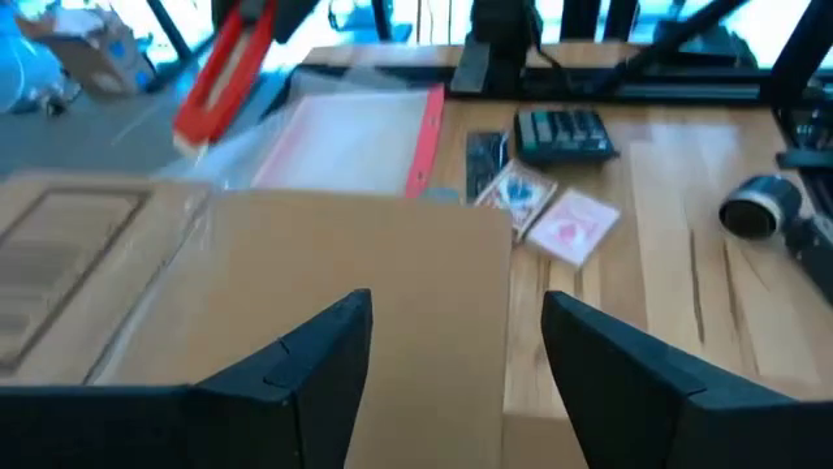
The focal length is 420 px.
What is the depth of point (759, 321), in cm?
39.8
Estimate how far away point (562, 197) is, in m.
0.509
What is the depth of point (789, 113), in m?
0.561
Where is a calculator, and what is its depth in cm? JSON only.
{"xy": [560, 136], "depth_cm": 56.1}
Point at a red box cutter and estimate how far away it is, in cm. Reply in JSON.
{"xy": [203, 119], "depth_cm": 19.9}
